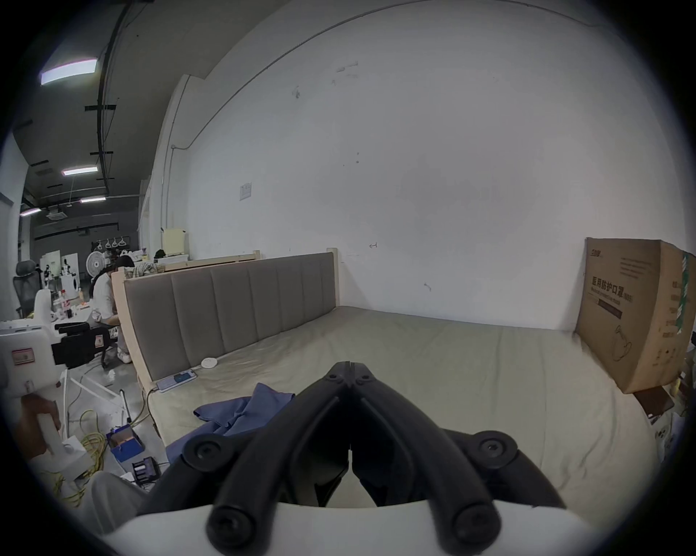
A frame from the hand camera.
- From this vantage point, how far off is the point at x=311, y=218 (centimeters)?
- 144.8 centimetres
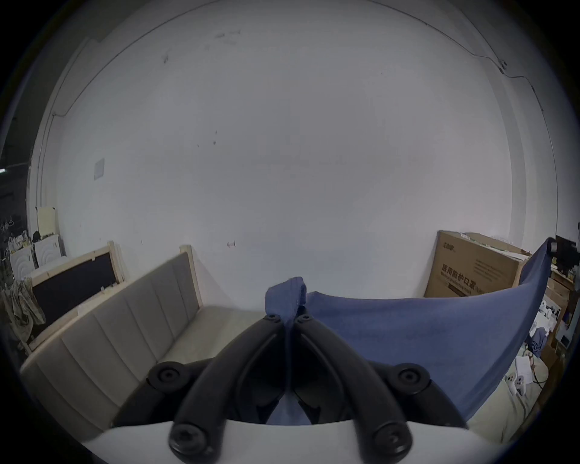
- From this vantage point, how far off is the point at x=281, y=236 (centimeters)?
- 87.5 centimetres
